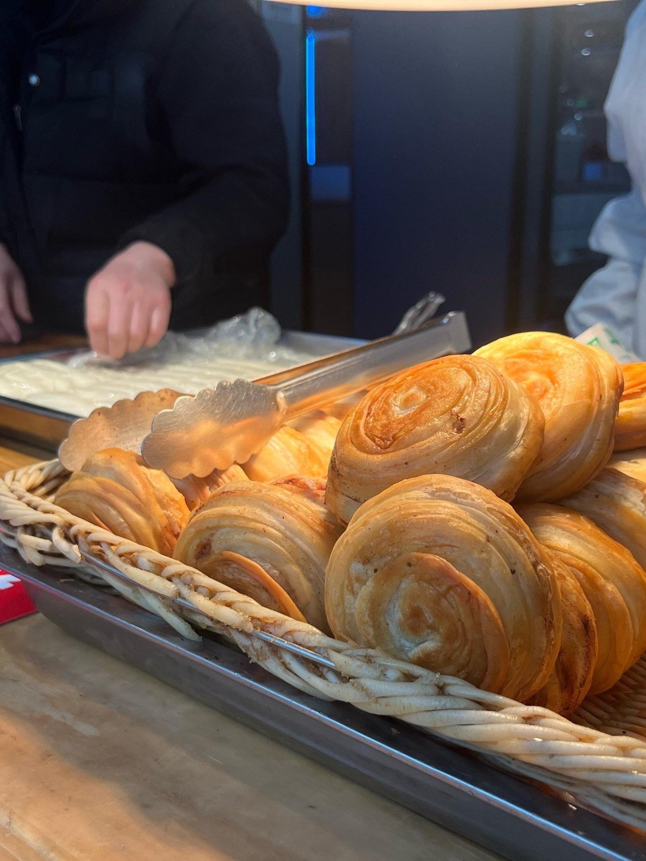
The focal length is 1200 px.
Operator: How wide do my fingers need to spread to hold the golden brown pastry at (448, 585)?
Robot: I'd say 3.8 inches.
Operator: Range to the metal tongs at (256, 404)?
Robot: Its depth is about 24.2 inches.
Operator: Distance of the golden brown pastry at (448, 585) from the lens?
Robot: Maybe 18.4 inches.
